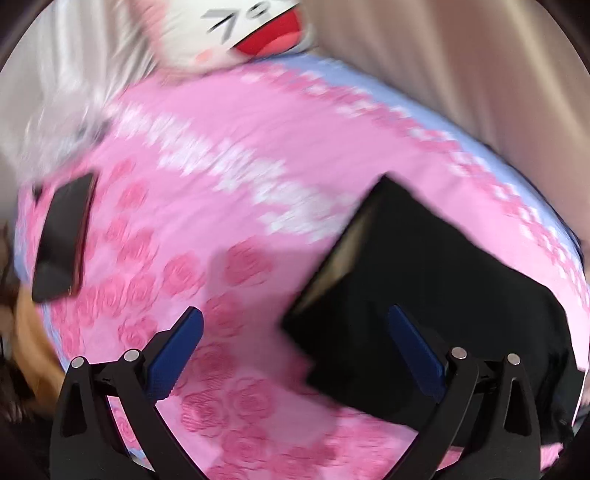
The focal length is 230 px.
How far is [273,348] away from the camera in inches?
5.43

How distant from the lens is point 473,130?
0.331 metres

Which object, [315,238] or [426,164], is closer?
[315,238]

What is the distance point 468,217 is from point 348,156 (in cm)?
17.3

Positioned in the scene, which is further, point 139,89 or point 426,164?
point 139,89

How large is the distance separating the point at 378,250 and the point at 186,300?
150 mm

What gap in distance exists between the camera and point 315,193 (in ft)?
0.679

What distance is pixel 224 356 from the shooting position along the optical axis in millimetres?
131

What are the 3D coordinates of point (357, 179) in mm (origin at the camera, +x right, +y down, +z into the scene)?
(66, -63, 224)

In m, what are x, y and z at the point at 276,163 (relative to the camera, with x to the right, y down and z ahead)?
(-0.017, -0.078, 0.221)

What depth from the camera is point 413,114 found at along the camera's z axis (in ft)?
1.129

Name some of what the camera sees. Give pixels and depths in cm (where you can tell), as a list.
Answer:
- pink rose-print bedspread [229,206]: 18.9 cm
- white cartoon-face pillow [243,26]
- black pants [435,291]
- dark phone [62,236]

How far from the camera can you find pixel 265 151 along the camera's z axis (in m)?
0.229

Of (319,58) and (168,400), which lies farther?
(319,58)

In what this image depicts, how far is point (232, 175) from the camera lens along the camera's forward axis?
207 millimetres

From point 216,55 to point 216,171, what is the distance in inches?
12.39

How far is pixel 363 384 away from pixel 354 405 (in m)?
0.017

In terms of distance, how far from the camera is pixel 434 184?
24.3 cm
